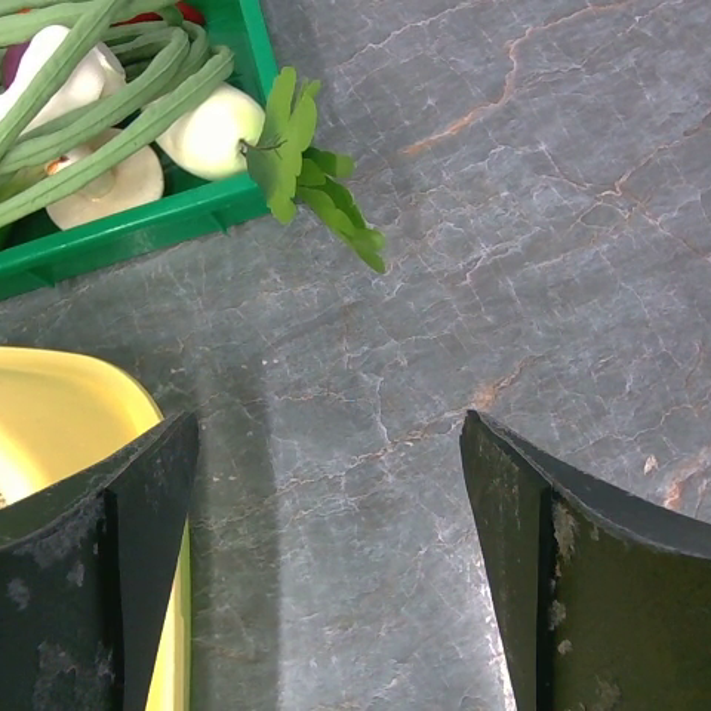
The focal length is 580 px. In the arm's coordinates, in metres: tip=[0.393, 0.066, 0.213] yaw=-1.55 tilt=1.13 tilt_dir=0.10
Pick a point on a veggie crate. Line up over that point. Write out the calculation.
Veggie crate: at (43, 255)
Where the gripper would land: (386, 468)
Offset right in the picture ≈ -0.190 m
Offset up in the picture ≈ 0.121 m
Picture right, in the arm's axes = (cos(yaw), sin(yaw)) = (cos(-1.55), sin(-1.55)) = (0.021, -1.000)
Picture up, in the arm's axes = (-sin(yaw), cos(yaw)) = (1.000, 0.021)
Move = offset right × picture right + offset up × picture up = -0.190 × (0.021, -1.000) + 0.121 × (1.000, 0.021) = (0.117, 0.193) m
Goal = tip + move = (0.393, 0.066) + (0.117, 0.193) = (0.510, 0.259) m
Length of the move = √(0.117² + 0.193²) = 0.226 m
Lined up already (within 0.02 m)? 0.226 ≥ 0.02, so no
